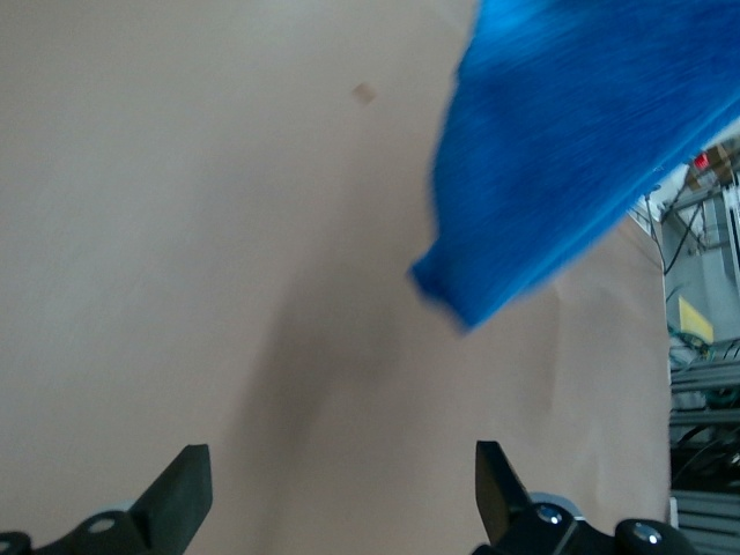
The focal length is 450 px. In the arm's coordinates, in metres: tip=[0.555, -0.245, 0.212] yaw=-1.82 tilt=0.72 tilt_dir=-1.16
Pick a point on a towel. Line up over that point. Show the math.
Towel: at (578, 152)
Spot straight below the gripper: (196, 445)
Offset right in the picture ≈ 0.096 m
Offset up in the picture ≈ 0.132 m
Picture right, in the arm's axes = (cos(yaw), sin(yaw)) = (cos(-1.82), sin(-1.82)) = (-0.247, -0.969)
Picture up, in the arm's axes = (-sin(yaw), cos(yaw)) = (0.969, -0.247)
Move = offset right × picture right + offset up × picture up = 0.096 × (-0.247, -0.969) + 0.132 × (0.969, -0.247) = (0.104, -0.126) m
Goal = tip + move = (0.555, -0.245) + (0.104, -0.126) = (0.659, -0.371) m
Distance to move = √(0.104² + (-0.126)²) = 0.163 m
Lined up before moving (within 0.02 m)? 0.163 ≥ 0.02, so no
